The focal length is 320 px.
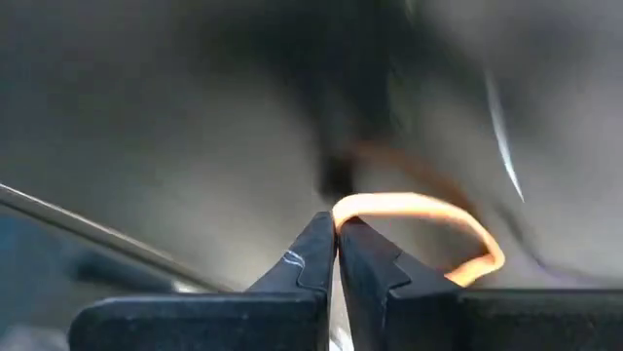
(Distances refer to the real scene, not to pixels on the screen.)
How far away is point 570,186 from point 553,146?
19 mm

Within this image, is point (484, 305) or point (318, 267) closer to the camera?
point (484, 305)

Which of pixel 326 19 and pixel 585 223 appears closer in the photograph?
pixel 326 19

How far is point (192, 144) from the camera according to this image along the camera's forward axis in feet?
0.366

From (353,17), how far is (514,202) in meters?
0.085

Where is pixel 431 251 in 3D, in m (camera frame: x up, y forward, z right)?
(-0.031, 0.129, 0.050)

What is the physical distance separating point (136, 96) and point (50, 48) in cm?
2.7

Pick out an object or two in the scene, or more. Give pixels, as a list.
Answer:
- orange band (428, 222)

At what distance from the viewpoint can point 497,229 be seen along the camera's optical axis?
0.120 meters

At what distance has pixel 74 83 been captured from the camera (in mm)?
102

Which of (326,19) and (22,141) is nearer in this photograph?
(326,19)

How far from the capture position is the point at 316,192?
0.119m

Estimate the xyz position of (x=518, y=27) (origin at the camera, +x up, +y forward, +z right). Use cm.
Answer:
(3.7, 7.7, 5.1)

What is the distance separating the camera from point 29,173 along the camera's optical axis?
0.428 feet

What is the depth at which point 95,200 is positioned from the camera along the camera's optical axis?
138mm

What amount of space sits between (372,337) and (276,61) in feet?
0.245

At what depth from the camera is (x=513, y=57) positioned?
8.1 cm

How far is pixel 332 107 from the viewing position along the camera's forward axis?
0.316ft
